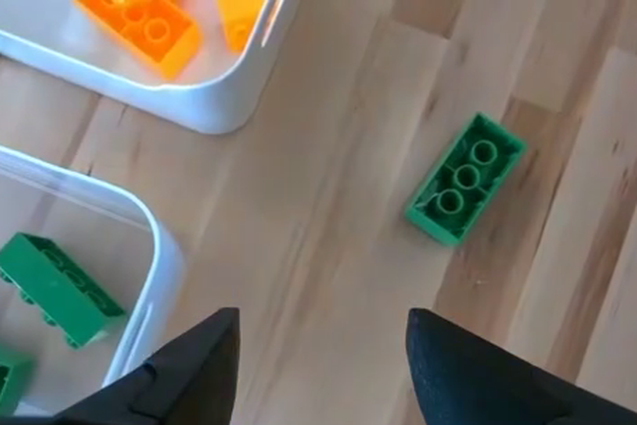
**Question:** Which side edge of the image, right or left, would the green block at pixel 454,194 reach if pushed sideways along the longest route out?
**Answer:** left

**Question:** Supposing the image were spun a quarter turn twice, would the yellow-orange block at pixel 150,25 lie to the left or right of the green block at pixel 454,194?
**Answer:** right

**Question:** To keep clear of the yellow-orange block at pixel 150,25, which way should the gripper head, right or left, from the camera's view?
**Answer:** right

